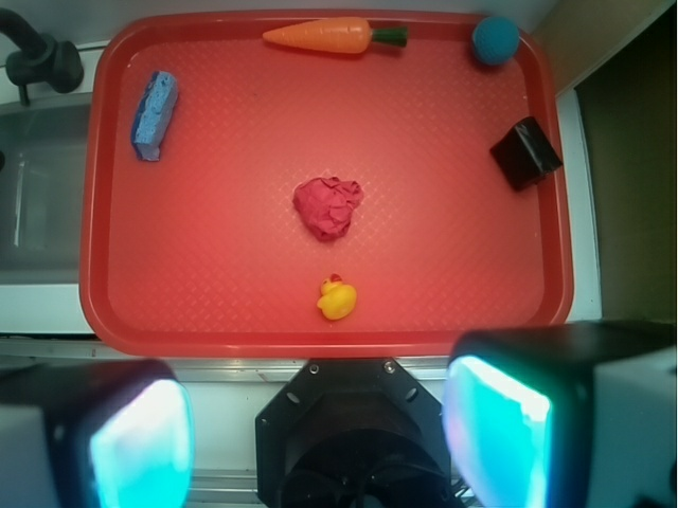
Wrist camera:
**Can you estimate how wide the black box @ (525,155) actually is? Round it.**
5 centimetres.

**Guess how far the black box @ (525,155) is from the lens. Round it.**
27 centimetres.

